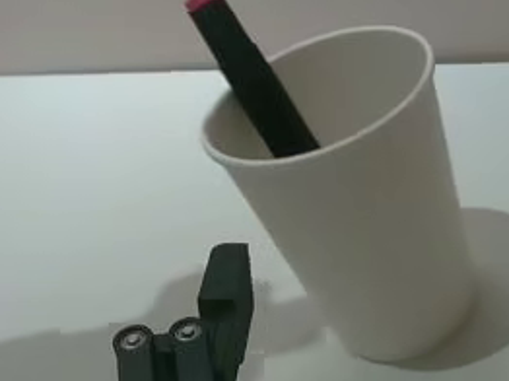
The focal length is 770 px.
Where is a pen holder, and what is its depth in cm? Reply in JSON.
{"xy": [348, 195], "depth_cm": 24.9}
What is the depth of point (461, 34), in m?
0.486
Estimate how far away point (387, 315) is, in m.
0.286
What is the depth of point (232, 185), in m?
0.462
